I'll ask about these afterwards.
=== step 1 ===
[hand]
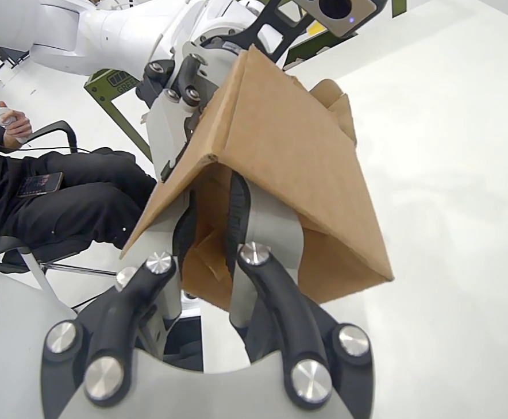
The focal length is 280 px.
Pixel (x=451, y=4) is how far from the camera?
That's 497 mm.
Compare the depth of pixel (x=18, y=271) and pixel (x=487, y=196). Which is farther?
Pixel (x=18, y=271) sits farther back.
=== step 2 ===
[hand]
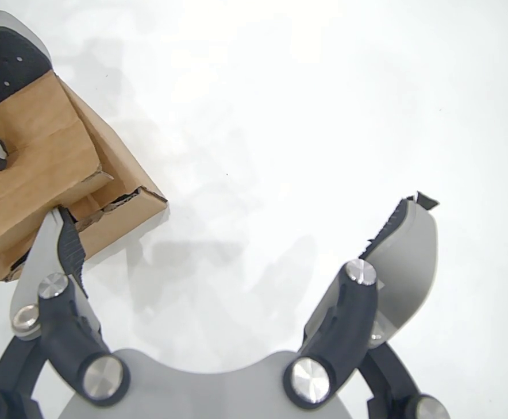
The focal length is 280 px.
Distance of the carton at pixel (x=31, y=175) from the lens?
I'd estimate 111 mm.
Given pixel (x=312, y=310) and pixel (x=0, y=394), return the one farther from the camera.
Farther: pixel (x=312, y=310)
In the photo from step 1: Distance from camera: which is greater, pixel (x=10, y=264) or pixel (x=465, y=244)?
Probably pixel (x=10, y=264).
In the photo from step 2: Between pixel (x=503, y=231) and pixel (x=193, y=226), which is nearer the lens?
I'd say pixel (x=193, y=226).
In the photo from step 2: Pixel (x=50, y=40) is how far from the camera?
Its depth is about 200 mm.
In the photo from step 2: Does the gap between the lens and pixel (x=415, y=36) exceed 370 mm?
no
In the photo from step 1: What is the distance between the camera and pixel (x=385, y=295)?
Maybe 320 mm.
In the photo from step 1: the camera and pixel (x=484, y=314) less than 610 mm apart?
yes
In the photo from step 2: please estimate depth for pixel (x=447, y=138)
244 mm from the camera.
